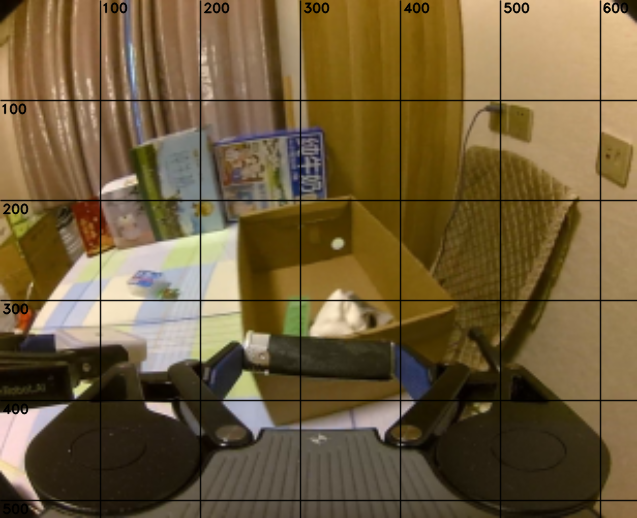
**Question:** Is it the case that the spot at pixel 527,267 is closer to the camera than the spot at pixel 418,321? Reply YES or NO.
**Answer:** NO

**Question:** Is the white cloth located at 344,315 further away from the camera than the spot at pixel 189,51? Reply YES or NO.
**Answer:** NO

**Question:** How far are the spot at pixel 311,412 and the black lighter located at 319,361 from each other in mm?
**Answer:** approximately 220 mm

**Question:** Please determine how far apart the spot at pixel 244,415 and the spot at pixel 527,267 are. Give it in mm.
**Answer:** approximately 641 mm

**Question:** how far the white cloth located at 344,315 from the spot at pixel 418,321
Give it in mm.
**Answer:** approximately 115 mm

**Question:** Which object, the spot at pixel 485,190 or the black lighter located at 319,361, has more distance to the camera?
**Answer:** the spot at pixel 485,190

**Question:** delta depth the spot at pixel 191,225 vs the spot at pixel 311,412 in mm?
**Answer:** approximately 415 mm

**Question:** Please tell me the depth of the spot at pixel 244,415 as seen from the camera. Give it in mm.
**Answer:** approximately 332 mm

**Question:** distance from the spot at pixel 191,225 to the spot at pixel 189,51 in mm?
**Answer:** approximately 1136 mm

